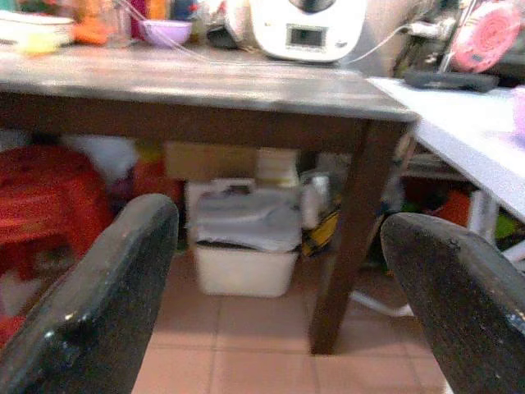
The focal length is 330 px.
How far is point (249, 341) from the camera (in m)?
0.946
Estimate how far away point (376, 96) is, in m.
0.611
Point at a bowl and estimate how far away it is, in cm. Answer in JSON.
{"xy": [161, 33], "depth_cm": 88.7}
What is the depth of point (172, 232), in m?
0.095
